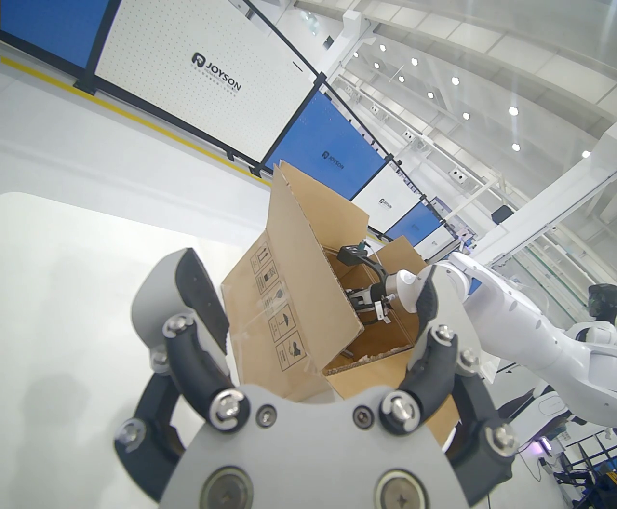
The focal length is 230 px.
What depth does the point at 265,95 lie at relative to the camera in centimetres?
200.4

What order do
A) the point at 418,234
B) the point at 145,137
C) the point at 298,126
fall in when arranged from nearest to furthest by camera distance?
the point at 145,137
the point at 298,126
the point at 418,234

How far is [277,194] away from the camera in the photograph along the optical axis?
29.3cm

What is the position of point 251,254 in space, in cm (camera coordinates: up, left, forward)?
(0.1, 10.3, 37.8)

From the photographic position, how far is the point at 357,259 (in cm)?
44.9

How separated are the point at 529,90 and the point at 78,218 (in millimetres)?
6429

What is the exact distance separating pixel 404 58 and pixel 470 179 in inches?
143.36

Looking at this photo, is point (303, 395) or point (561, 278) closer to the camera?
point (303, 395)

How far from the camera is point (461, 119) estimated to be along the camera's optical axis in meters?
5.80

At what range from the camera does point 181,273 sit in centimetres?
9.0

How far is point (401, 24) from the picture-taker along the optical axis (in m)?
5.06

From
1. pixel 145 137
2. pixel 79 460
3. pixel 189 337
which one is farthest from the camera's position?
pixel 145 137

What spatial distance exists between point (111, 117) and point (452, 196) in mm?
6618

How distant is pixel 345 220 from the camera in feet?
1.71

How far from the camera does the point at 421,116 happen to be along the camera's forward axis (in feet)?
21.17

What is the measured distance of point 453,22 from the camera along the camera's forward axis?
440.4cm

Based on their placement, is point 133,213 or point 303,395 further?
point 133,213

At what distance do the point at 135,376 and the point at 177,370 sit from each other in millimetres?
290

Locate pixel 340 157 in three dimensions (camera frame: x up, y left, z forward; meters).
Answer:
(1.174, -0.307, 2.776)

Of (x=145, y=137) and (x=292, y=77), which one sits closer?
(x=145, y=137)

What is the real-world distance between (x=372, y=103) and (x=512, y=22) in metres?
3.66

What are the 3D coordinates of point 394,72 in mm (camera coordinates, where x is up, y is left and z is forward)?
(5302, -2302, 6449)

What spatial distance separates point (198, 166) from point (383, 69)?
24.283 feet
